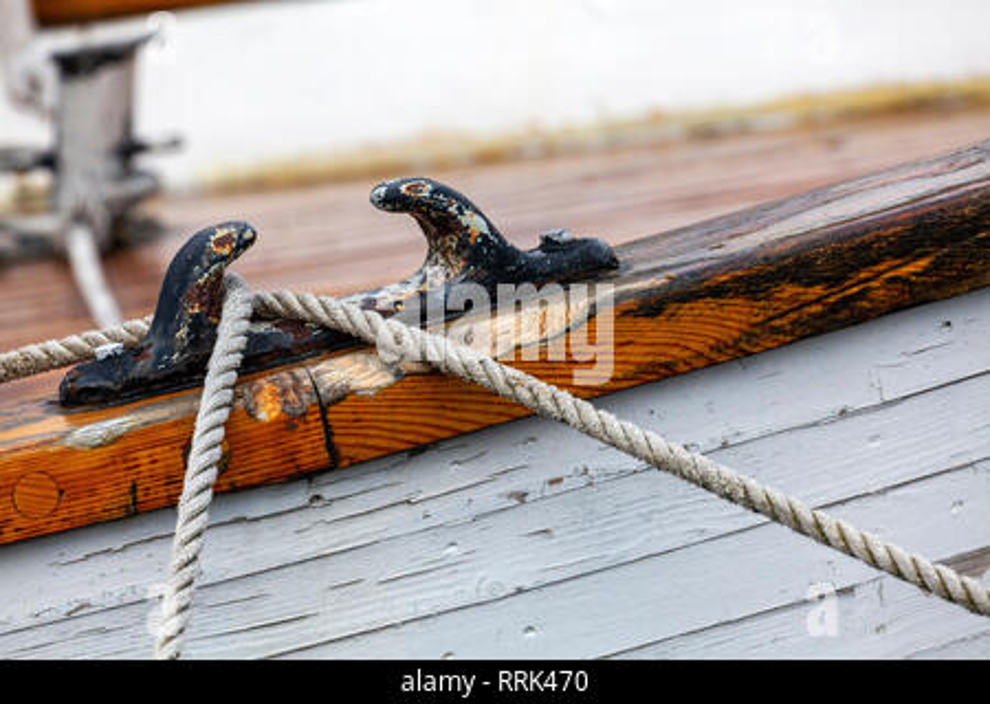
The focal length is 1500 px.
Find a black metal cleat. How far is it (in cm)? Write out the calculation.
Pixel: (293, 342)
Edge pixels: (64, 377), (606, 245)
Size in the image = √((606 − 64)² + (377 − 245)²) = 558 px
Actual size ≈ 29.0 cm
Depth = focal length × actual size / size in the image = 1500 × 29.0 / 558 = 78.0 cm
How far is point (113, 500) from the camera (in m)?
0.763
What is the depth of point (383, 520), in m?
0.808
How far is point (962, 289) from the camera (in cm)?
83.8
